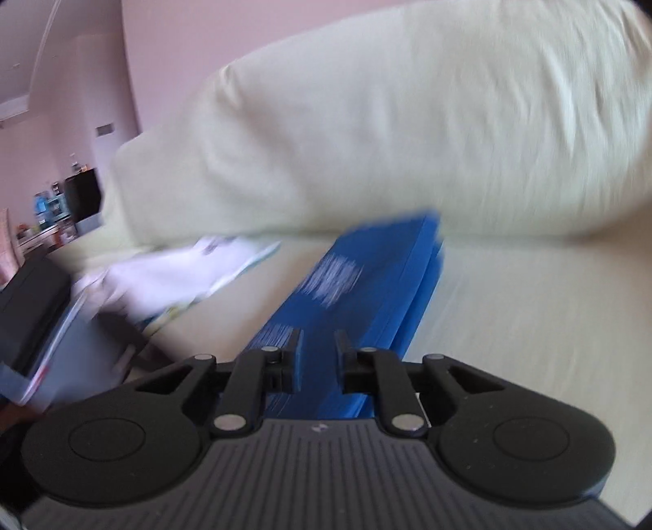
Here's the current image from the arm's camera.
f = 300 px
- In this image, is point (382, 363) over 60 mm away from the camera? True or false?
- true
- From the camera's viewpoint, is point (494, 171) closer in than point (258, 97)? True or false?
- true
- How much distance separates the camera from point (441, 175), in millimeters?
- 451 mm
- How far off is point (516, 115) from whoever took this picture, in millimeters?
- 345 mm
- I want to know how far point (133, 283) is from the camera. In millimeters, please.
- 447 mm
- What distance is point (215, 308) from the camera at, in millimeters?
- 439 mm
